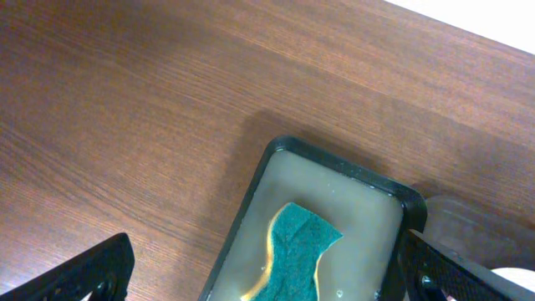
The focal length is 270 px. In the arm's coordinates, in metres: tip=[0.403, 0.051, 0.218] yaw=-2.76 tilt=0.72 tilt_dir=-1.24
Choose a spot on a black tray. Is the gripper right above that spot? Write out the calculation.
Black tray: at (335, 163)
Going straight down, the gripper lands at: (257, 230)
Error right in the image ≈ 0.091 m
Error up in the image ≈ 0.078 m
Image right, in the arm's axes = (cos(yaw), sin(yaw)) = (cos(-2.76), sin(-2.76)) = (-0.928, -0.372)
Image up, in the arm's axes = (-sin(yaw), cos(yaw)) = (0.372, -0.928)
Move = error right × image right + error up × image up = 0.091 × (-0.928, -0.372) + 0.078 × (0.372, -0.928) = (-0.055, -0.106) m
Goal = tip + move = (0.403, 0.051) + (-0.055, -0.106) = (0.348, -0.055) m
Length of the move = √((-0.055)² + (-0.106)²) = 0.119 m
Lined up (within 0.02 m)? 0.119 ≥ 0.02, so no
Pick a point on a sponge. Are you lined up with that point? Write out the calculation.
Sponge: at (298, 246)
Going straight down, the gripper lands at: (257, 230)
Error right in the image ≈ 0.042 m
Error up in the image ≈ -0.015 m
Image right, in the arm's axes = (cos(yaw), sin(yaw)) = (cos(-2.76), sin(-2.76)) = (-0.928, -0.372)
Image up, in the arm's axes = (-sin(yaw), cos(yaw)) = (0.372, -0.928)
Move = error right × image right + error up × image up = 0.042 × (-0.928, -0.372) + (-0.015) × (0.372, -0.928) = (-0.045, -0.002) m
Goal = tip + move = (0.403, 0.051) + (-0.045, -0.002) = (0.358, 0.049) m
Length of the move = √((-0.045)² + (-0.002)²) = 0.045 m
Lined up (within 0.02 m)? 0.045 ≥ 0.02, so no
